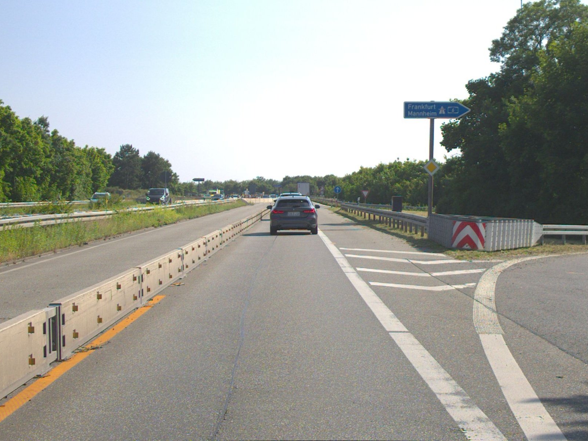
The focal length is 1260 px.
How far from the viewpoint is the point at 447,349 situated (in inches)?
499

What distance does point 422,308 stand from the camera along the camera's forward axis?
17198 mm

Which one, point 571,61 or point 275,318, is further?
point 571,61

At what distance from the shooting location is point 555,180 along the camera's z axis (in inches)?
2402

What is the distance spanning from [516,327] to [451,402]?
562 cm

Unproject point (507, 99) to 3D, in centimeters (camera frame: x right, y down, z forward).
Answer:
(1207, -678, 7106)

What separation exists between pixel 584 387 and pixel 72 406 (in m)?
4.08

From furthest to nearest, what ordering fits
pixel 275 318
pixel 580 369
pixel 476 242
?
pixel 476 242 > pixel 275 318 > pixel 580 369

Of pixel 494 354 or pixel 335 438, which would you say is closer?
pixel 335 438

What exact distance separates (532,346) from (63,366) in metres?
4.85

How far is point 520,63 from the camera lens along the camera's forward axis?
69.3m

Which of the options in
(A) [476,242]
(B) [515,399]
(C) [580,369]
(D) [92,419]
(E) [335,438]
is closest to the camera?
(E) [335,438]

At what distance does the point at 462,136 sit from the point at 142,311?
187 feet

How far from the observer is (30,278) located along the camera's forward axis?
78.9ft

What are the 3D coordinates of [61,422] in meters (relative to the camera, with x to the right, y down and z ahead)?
(-1.57, 1.36, 8.53)

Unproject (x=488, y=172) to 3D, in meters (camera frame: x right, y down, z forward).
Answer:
(10.24, -2.52, 66.26)

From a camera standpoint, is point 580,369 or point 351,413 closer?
point 351,413

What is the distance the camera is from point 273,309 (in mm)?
16919

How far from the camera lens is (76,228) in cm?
3742

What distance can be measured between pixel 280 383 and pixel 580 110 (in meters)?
48.3

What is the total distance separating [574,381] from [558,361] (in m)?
1.30

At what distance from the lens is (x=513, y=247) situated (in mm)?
34223

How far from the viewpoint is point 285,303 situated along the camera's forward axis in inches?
710
